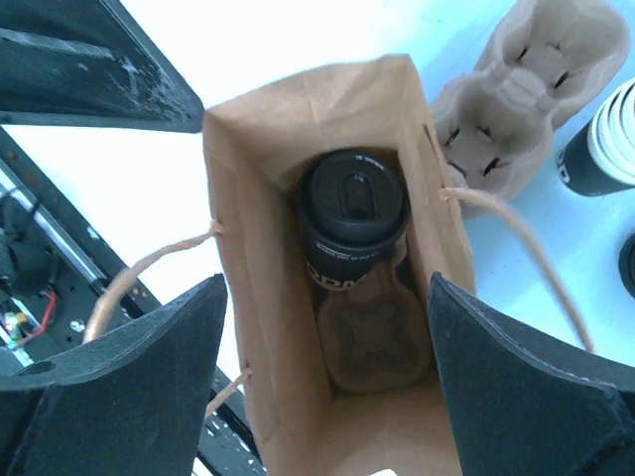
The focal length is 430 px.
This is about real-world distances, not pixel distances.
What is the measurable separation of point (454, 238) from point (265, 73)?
15.02 inches

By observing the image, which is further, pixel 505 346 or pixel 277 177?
pixel 277 177

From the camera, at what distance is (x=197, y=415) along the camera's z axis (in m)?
0.12

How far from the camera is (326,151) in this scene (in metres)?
0.31

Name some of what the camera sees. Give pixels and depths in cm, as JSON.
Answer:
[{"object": "pulp carrier", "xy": [372, 337], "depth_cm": 43.7}, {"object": "takeout coffee", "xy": [352, 214], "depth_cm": 31.0}]

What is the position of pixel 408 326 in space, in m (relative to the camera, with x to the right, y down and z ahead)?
(0.092, 0.090, 0.431)

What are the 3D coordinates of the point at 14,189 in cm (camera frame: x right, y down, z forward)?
(-36.8, -5.9, 52.7)

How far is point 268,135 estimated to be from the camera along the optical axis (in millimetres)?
268

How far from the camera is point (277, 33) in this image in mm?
515

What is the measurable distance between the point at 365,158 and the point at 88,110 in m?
0.20

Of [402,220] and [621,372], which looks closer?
[621,372]

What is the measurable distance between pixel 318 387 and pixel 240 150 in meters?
0.22

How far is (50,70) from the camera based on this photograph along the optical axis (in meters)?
0.13

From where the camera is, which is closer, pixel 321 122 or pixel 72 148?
pixel 321 122

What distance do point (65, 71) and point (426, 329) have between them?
375 mm

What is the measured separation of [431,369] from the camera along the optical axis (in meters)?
0.42

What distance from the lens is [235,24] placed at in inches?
20.58

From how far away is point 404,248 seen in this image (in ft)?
1.42
